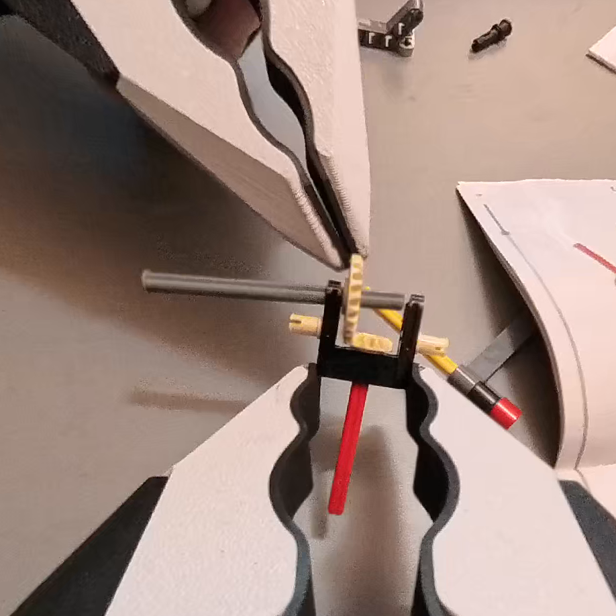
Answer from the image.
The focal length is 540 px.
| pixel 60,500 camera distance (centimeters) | 15 |
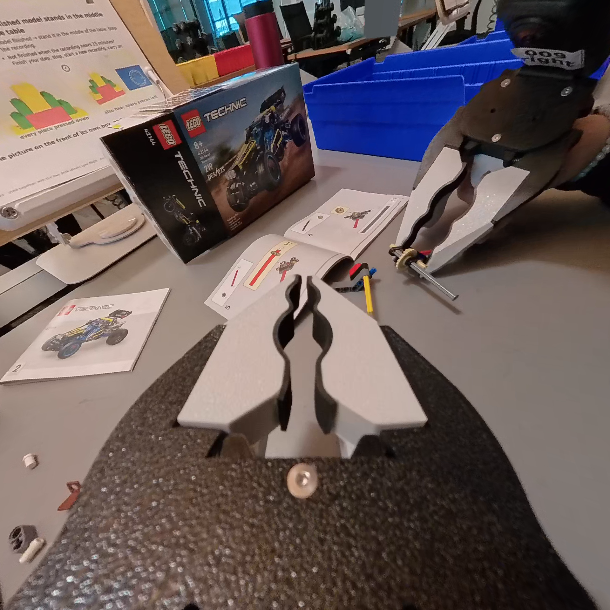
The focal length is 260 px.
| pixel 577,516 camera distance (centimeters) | 12 |
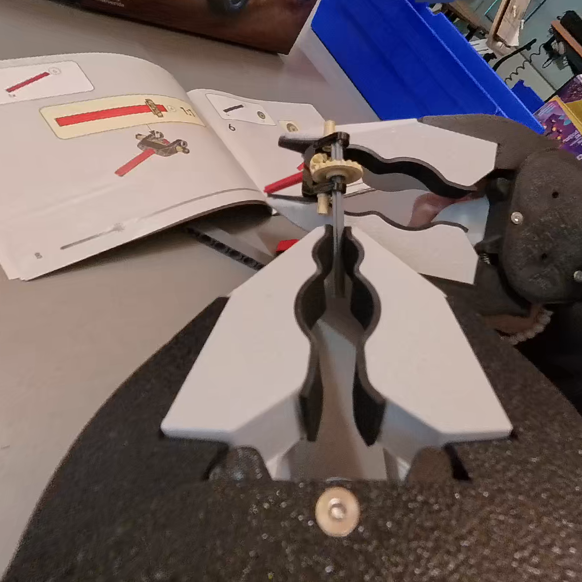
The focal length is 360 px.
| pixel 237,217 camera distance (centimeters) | 21 |
